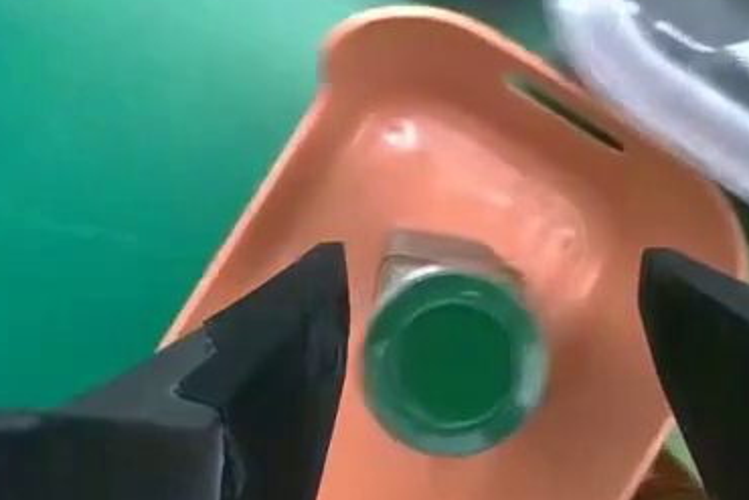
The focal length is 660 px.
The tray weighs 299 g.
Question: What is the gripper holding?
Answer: The gripper isn't holding anything; a round green-topped object is between its open jaws.

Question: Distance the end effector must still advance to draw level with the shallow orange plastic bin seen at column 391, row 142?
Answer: 15.2 cm along the approach axis.

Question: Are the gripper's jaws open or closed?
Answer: The gripper's jaws are open.

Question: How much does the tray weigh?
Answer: The tray weighs 299 g.

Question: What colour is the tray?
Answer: Orange

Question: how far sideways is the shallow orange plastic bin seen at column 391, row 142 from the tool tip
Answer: Looks like 2.9 cm to the left.

